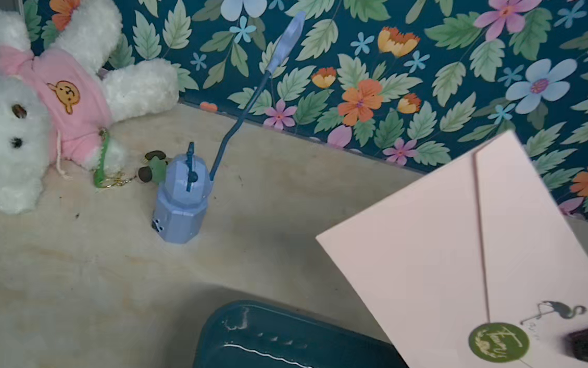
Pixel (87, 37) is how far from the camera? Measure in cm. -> Roughly 43.7 centimeters.
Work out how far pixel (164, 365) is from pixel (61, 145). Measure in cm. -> Roughly 27.7 centimeters.
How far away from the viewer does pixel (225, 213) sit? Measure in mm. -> Roughly 467 millimeters.
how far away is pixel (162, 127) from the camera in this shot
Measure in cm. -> Roughly 53.8 centimeters.
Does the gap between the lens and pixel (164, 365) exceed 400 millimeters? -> No.
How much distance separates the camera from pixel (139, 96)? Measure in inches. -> Roughly 18.1 inches.
